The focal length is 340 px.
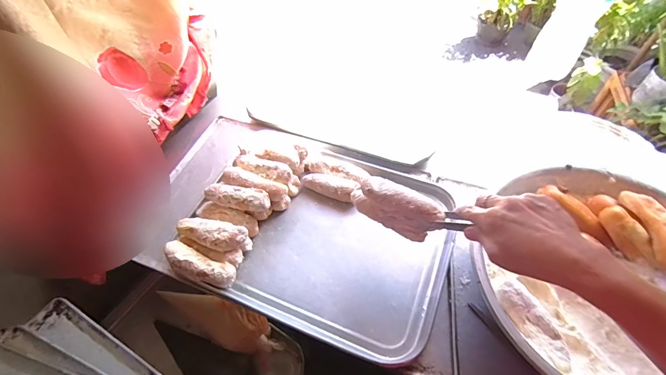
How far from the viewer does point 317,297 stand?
48.4 cm

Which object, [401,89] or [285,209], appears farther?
[401,89]

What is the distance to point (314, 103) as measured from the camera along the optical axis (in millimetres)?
2255

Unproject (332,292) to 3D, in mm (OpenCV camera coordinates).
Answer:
(-1, 151, 489)

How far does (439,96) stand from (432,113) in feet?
0.44

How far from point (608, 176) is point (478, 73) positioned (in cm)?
192.5

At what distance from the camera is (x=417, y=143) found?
6.786 feet

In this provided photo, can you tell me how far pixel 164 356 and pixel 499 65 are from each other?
2341 mm

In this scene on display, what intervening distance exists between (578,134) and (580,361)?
981 mm

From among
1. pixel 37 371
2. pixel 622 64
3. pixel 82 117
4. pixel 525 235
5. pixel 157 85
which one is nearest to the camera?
pixel 525 235

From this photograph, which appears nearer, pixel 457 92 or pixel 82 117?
pixel 82 117

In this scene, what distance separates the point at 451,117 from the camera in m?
2.14

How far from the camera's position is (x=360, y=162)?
0.61 metres

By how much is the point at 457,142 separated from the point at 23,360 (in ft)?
5.81

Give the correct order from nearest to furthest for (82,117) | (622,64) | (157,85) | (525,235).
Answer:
(525,235)
(82,117)
(157,85)
(622,64)

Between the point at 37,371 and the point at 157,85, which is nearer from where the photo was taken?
the point at 37,371

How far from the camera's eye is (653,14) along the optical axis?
1.72 metres

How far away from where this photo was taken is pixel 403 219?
428 millimetres

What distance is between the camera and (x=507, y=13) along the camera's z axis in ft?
6.75

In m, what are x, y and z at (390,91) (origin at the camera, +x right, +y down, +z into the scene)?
(0.392, -0.646, 2.299)

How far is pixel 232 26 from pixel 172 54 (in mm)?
1882

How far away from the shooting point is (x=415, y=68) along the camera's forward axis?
2288 millimetres

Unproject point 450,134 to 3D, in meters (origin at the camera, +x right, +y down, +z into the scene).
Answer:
(0.677, -0.303, 1.953)
